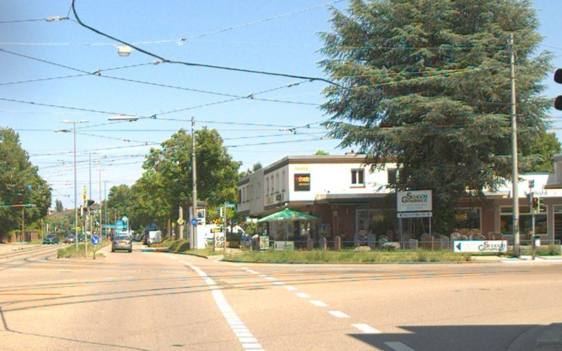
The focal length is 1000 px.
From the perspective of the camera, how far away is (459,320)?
17.8 m

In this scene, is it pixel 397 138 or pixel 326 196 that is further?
pixel 326 196

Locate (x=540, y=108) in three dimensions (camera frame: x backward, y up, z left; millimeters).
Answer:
(-64448, 3888, -15870)

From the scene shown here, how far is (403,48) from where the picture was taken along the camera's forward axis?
212 feet

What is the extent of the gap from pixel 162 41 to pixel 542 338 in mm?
25549

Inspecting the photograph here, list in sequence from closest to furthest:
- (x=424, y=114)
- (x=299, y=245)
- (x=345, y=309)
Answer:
(x=345, y=309)
(x=424, y=114)
(x=299, y=245)

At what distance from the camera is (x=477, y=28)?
209ft

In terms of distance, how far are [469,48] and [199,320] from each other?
156ft

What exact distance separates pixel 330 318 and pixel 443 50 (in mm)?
45884

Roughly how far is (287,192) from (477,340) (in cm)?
6287

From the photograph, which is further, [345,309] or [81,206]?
[81,206]

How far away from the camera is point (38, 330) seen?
1564 centimetres

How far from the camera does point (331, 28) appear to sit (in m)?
68.7

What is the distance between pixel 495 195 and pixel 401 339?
6001 cm

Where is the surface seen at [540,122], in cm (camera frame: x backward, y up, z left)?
(-6387, 305, -1575)

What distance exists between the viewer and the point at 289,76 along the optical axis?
28.0 meters

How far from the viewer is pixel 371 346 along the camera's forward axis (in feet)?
44.7

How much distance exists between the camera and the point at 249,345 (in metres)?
13.7

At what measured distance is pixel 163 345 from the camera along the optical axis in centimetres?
1366

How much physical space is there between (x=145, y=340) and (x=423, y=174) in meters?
50.2

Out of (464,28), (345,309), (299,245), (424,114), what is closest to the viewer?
(345,309)

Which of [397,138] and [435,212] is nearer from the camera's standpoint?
[397,138]

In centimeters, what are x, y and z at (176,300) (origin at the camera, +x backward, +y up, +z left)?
(-2299, -276, 240)
